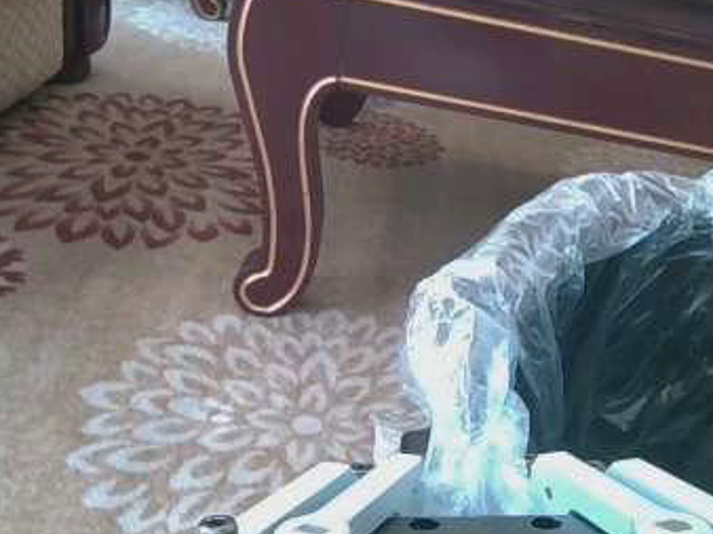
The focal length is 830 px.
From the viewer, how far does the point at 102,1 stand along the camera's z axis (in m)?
1.538

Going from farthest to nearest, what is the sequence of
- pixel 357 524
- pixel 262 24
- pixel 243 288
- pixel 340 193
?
pixel 340 193
pixel 243 288
pixel 262 24
pixel 357 524

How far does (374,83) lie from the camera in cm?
86.1

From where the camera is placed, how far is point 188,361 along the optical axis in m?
0.927

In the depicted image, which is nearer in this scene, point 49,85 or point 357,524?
point 357,524

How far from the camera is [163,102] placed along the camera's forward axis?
61.41 inches

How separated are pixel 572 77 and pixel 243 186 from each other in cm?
62.0

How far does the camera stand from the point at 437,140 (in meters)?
1.635

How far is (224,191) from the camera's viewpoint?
4.249ft

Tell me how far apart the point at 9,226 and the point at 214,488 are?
1.727 feet

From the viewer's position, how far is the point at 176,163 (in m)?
1.348

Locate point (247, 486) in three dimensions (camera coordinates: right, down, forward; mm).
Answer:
(-99, 203, 781)

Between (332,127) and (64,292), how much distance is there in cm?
72.4

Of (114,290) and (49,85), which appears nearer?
(114,290)

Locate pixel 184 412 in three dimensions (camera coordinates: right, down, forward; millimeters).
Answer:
(-172, 147, 855)

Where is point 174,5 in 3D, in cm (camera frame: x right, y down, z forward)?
(-45.9, -66.3, 213.4)

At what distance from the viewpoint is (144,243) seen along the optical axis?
44.26 inches

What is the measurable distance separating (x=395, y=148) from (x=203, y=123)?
0.351 meters

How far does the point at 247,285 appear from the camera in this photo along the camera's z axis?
1009mm

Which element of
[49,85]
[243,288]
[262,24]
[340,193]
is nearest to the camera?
[262,24]

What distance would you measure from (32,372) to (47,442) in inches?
4.14

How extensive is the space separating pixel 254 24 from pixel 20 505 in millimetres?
500

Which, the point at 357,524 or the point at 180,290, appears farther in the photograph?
the point at 180,290
